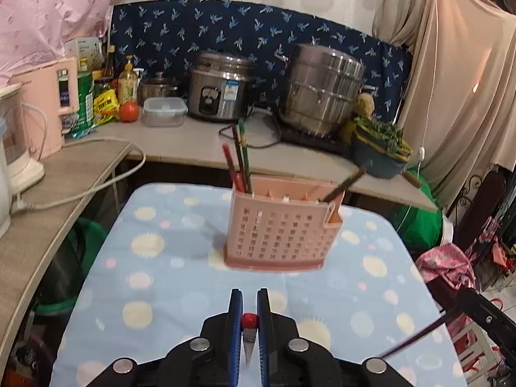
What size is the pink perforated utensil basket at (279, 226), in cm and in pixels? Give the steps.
True size ~ 15.9 cm
Opposite edges: (279, 270), (289, 178)
Size in pixels = sqrt((289 - 279)**2 + (270 - 178)**2) = 93 px
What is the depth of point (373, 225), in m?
0.61
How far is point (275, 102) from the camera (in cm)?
111.7
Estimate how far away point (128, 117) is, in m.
0.75
